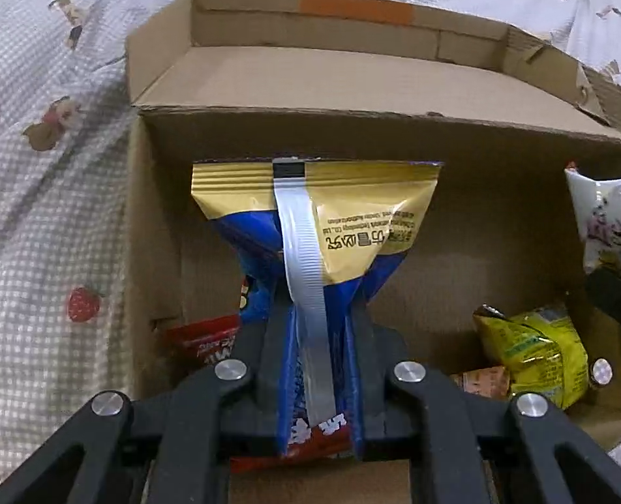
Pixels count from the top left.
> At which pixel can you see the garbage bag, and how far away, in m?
no garbage bag in this image
> Is the gap between the camera and the open cardboard box at (379, 139) smaller than 0.07 m?
no
> At what distance from the camera does the checked bedspread at (20, 178) appear? (Unit: m) Number only.
0.24
> Tell me how far into the scene the yellow-green bag sits, measured from the camera. (Unit: m) Number only.
0.21
